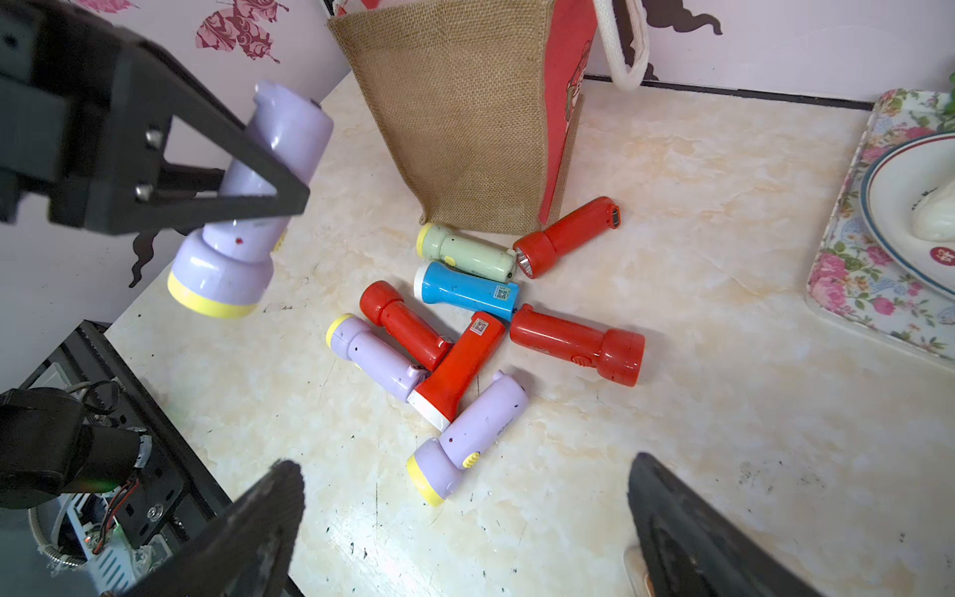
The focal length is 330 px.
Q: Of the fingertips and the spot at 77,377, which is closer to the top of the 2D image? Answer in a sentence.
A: The spot at 77,377 is closer to the top edge than the fingertips.
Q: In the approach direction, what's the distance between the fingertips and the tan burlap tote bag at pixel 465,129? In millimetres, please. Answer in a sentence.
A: The forward offset of the tan burlap tote bag at pixel 465,129 from the gripper's fingertips along the gripper's axis is 295 millimetres.
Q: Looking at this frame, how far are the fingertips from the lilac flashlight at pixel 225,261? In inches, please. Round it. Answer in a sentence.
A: The lilac flashlight at pixel 225,261 lies roughly 7 inches from the fingertips.
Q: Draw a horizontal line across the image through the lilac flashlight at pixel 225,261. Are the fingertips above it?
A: No.
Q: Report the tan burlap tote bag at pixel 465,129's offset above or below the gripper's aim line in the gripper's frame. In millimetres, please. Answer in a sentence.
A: For the arm to point straight at the tan burlap tote bag at pixel 465,129, its up/down shift in the gripper's own frame is 70 millimetres up.
